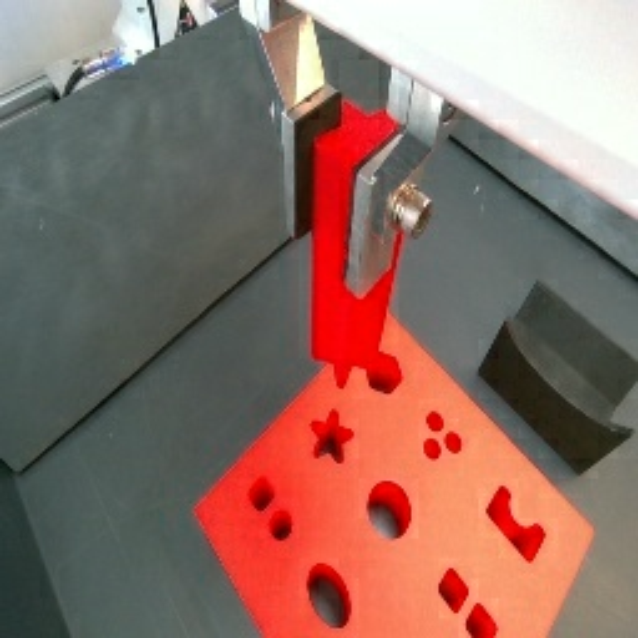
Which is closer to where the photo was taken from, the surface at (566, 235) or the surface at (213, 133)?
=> the surface at (213, 133)
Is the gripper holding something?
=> Yes, it is.
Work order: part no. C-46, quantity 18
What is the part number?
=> C-46
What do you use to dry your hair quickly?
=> A hair dryer
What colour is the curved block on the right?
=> The curved block is dark grey, almost black.
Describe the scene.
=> A metal gripper holds a long red piece above a red board with cut-out holes of various shapes, including a star and ovals. A dark block with a curved side sits to the right on a grey surface. Grey panels stand around the area.
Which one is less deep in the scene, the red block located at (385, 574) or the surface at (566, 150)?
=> the surface at (566, 150)
